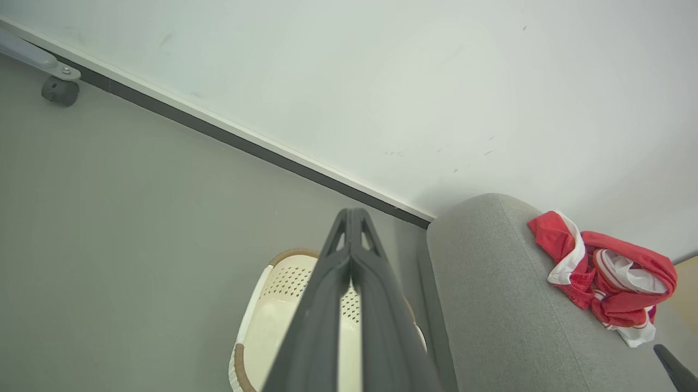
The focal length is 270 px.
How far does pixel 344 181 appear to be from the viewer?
763mm

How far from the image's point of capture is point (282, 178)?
2.377ft

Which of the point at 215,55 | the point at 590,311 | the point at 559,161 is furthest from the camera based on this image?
the point at 559,161

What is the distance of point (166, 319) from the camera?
418 mm

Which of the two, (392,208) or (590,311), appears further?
(392,208)

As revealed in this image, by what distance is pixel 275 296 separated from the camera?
0.515 meters

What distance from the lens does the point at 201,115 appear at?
0.620 metres

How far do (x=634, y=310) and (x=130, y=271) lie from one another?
0.828 meters

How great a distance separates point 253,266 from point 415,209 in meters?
0.522

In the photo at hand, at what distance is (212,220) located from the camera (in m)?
0.556

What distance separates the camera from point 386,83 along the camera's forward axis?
57.8cm

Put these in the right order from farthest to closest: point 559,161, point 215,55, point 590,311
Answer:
1. point 559,161
2. point 215,55
3. point 590,311

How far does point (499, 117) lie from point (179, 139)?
2.547 ft

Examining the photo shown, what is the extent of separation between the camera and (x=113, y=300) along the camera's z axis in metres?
0.394

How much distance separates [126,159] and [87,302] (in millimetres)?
295

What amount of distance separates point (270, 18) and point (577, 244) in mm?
716

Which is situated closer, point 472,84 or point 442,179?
point 472,84

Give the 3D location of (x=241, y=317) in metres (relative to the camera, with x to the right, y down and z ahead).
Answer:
(-0.203, 0.203, 0.484)

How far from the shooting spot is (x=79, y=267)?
0.393m

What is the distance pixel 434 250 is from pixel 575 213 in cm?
58.5

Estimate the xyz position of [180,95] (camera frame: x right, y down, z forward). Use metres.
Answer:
(-0.394, -0.263, 0.593)

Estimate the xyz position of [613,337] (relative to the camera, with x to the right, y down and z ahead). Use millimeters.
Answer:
(455, 225, 429)

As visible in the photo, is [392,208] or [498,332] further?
[392,208]
